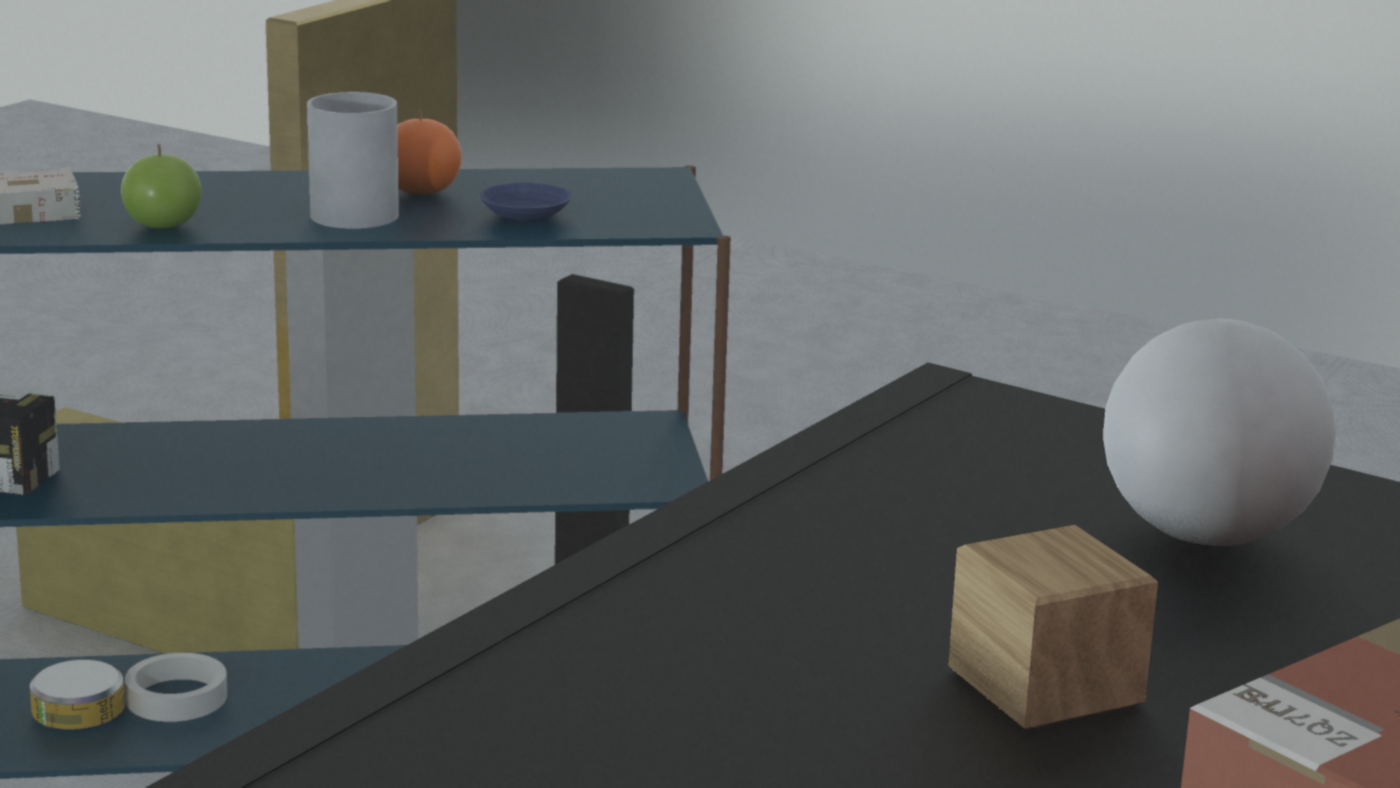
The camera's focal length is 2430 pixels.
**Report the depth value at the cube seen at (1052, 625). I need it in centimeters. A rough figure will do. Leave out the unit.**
51

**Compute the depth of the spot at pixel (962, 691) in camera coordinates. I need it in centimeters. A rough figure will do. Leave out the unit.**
53

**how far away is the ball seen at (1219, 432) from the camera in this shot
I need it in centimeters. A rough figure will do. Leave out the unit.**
58

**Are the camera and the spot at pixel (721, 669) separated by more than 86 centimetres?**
no

